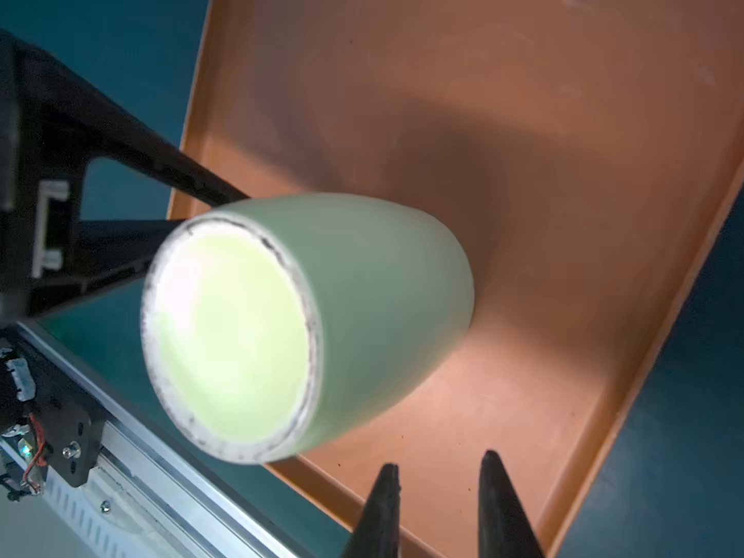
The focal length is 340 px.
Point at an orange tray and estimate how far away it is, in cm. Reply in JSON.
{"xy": [570, 124], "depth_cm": 15.1}
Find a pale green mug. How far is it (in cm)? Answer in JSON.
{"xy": [249, 355], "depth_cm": 8.8}
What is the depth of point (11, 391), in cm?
28.2
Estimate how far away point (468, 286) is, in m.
0.160
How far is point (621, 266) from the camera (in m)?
0.149
